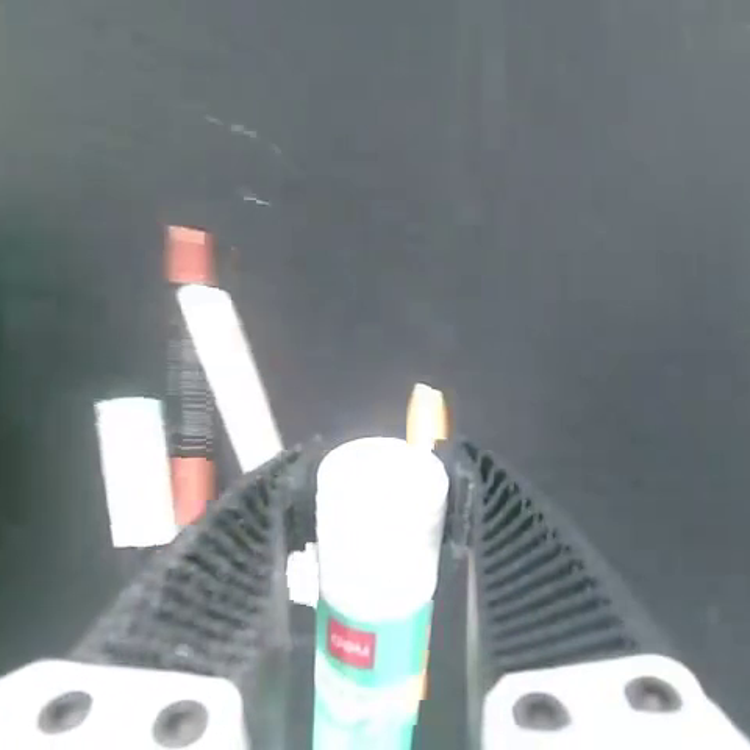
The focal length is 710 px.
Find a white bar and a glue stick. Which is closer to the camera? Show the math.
White bar: pixel (130, 422), depth ≈ 30.7 cm
Glue stick: pixel (380, 485), depth ≈ 11.5 cm
Comparison: 11.5 < 30.7
Closer: glue stick
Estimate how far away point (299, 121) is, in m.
0.332
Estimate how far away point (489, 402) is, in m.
0.336
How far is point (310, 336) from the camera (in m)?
0.324
